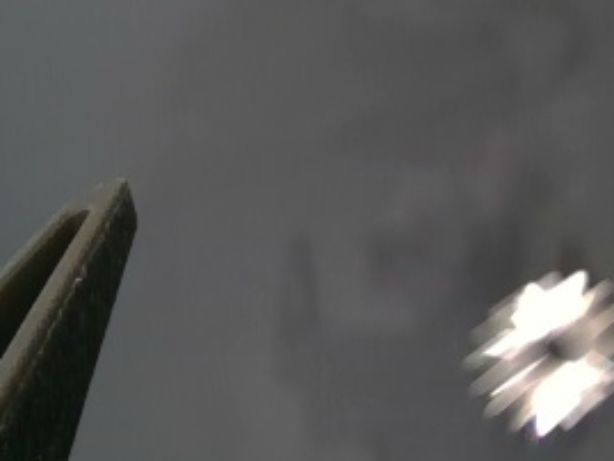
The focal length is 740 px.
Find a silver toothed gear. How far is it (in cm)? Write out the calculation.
Pixel: (553, 359)
Edges: (487, 417), (613, 291)
Size in the image = sqrt((613 - 487)^2 + (417 - 291)^2) = 178 px
Physical size ≈ 7.1 cm
Distance = focal length * physical size / size in the image = 740 * 7.1 / 178 = 29.5 cm
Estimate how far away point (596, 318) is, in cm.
29.6
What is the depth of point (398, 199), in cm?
30.3
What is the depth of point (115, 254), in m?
0.11
